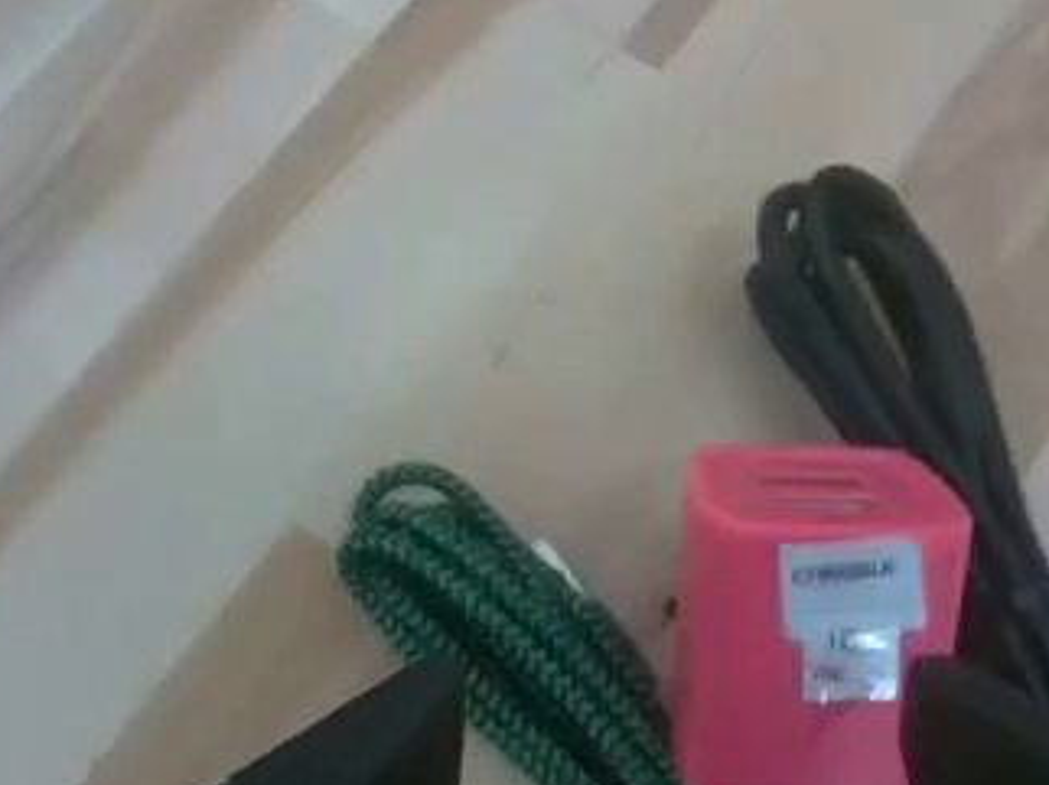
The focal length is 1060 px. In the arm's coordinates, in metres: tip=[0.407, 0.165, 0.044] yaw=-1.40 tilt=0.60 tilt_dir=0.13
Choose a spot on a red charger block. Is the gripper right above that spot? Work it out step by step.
Red charger block: at (822, 669)
Spot straight below the gripper: (662, 708)
Offset right in the image: about 0.018 m
Offset up in the image: about 0.004 m
Image right, in the arm's axes = (cos(yaw), sin(yaw)) = (cos(-1.40), sin(-1.40)) = (0.170, -0.985)
Image up, in the arm's axes = (-sin(yaw), cos(yaw)) = (0.985, 0.170)
Move = offset right * image right + offset up * image up = 0.018 * (0.170, -0.985) + 0.004 * (0.985, 0.170) = (0.007, -0.017) m
Goal = tip + move = (0.407, 0.165) + (0.007, -0.017) = (0.414, 0.148) m
Length of the move = sqrt(0.007^2 + (-0.017)^2) = 0.018 m
Lined up (within 0.02 m)? 0.018 < 0.02, so yes
